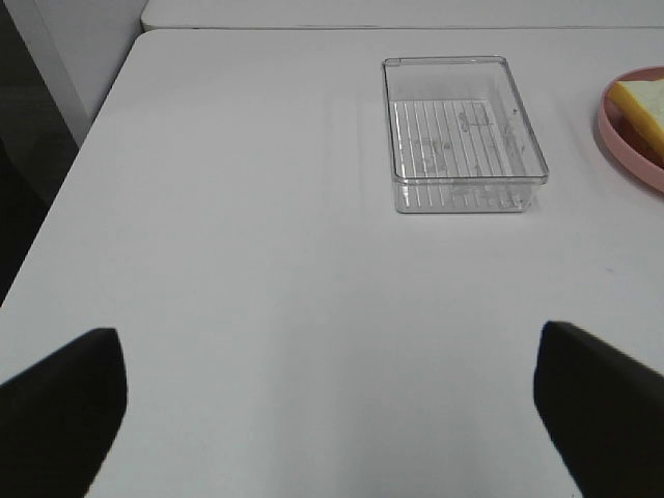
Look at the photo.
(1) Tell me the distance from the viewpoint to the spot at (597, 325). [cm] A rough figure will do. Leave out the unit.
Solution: 40
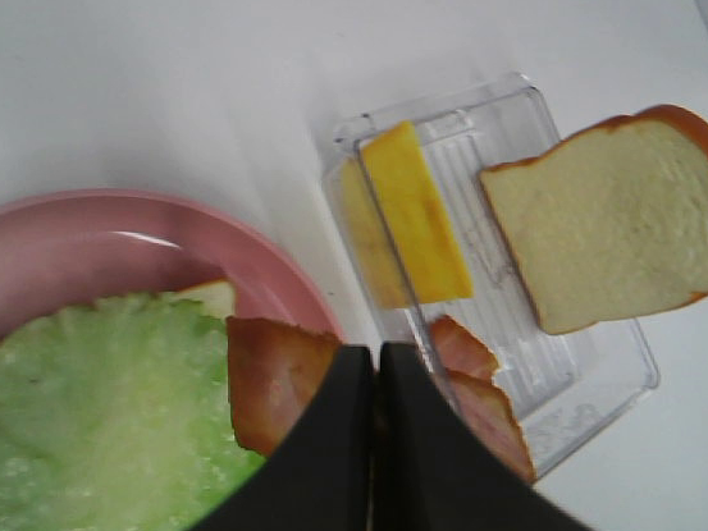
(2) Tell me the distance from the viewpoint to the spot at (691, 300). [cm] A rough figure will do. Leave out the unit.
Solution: 30
